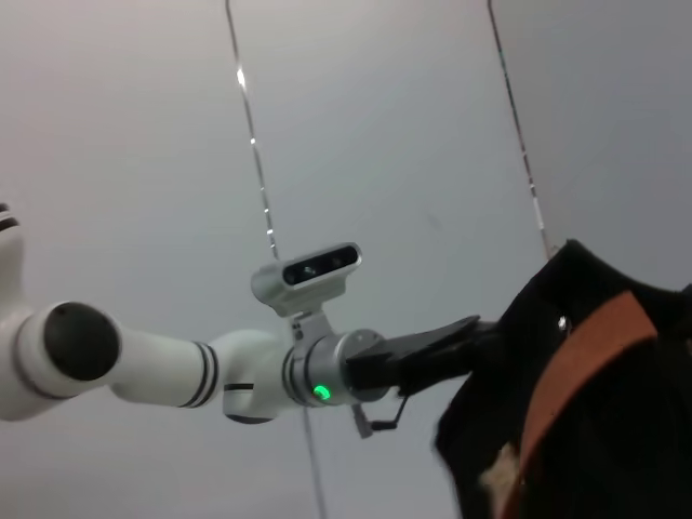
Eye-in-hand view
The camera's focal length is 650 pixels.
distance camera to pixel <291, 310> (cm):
61.6
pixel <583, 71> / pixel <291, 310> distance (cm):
52.3
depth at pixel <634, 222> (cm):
81.4
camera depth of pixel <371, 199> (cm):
94.9
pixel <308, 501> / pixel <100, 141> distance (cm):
54.4
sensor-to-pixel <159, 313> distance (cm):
85.5
